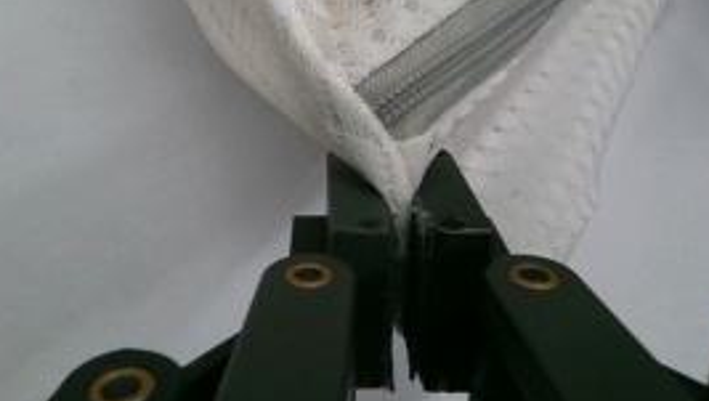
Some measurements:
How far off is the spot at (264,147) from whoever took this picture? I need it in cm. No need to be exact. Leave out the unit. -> 18
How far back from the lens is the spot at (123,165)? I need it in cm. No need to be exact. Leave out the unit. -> 16
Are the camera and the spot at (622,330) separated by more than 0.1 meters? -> No
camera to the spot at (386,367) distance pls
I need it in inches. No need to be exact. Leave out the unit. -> 3
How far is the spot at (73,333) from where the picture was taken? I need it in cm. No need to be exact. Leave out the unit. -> 14
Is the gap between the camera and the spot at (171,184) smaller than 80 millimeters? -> No
